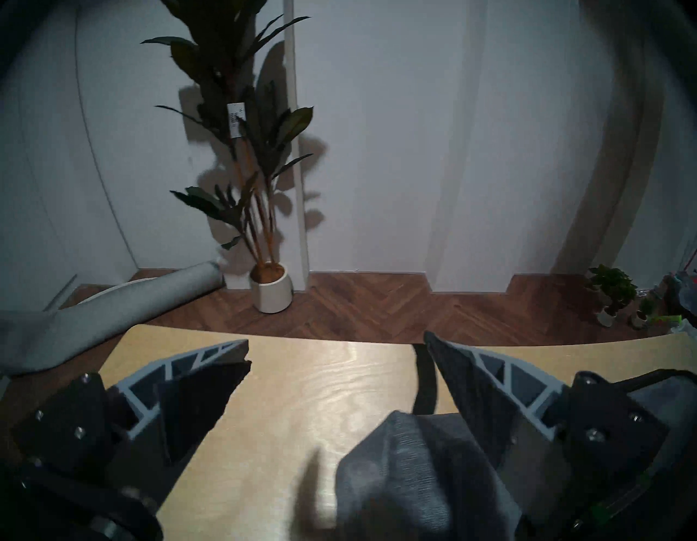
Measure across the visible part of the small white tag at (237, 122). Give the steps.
True span ≈ 12.4 cm
Edge pixels: (235, 103), (239, 136)
Apparent span = √((239 − 235)² + (136 − 103)²) = 33 px
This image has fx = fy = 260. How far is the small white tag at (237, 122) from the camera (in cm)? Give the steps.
Depth = focal length × true span ÷ apparent span = 260 × 12.4 ÷ 33 = 97.7 cm
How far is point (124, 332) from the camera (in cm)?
132.4
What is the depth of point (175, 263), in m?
1.78
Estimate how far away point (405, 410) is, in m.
0.32
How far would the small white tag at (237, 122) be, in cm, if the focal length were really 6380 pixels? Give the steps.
Depth = focal length × true span ÷ apparent span = 6380 × 12.4 ÷ 33 = 2397.3 cm
